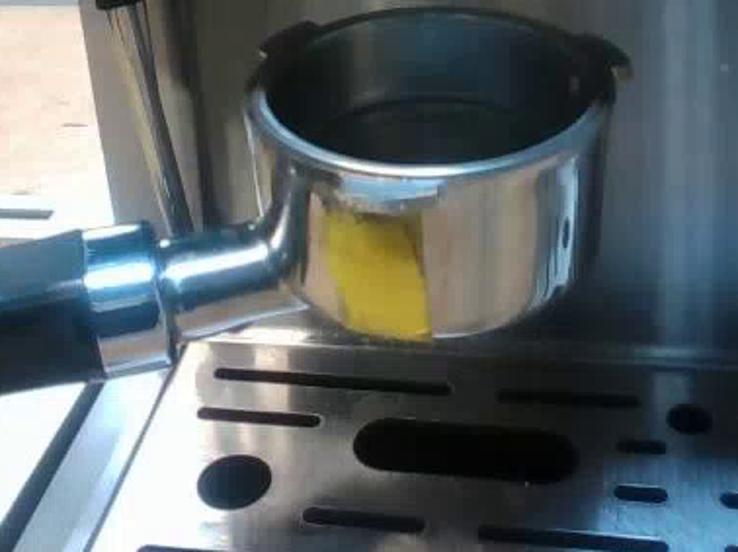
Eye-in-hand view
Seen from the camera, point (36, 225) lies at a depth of 46 centimeters.
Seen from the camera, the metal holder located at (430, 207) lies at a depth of 18 centimeters.
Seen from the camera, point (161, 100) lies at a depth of 31 centimeters.
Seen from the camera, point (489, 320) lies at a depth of 19 centimeters.
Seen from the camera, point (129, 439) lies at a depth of 32 centimeters.
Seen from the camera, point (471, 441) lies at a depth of 30 centimeters.
